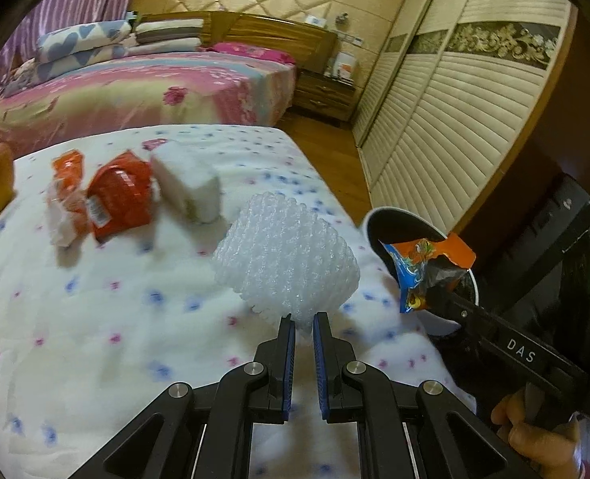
- Tell me the distance from the camera to the spot at (460, 97). (Unit: inches) Return JSON.
- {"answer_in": 25.5}
- Tell me the distance from the camera to the spot at (379, 345). (Unit: inches) Return JSON.
- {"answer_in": 6.6}
- Tell me the distance from the camera to the spot at (348, 416). (Unit: inches) Return JSON.
- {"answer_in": 2.3}
- Tell me the distance from the camera to the spot at (390, 102). (Unit: inches) Return JSON.
- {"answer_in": 57.4}
- Tell me the distance from the camera to the spot at (109, 316). (Unit: inches) Return JSON.
- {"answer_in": 4.9}
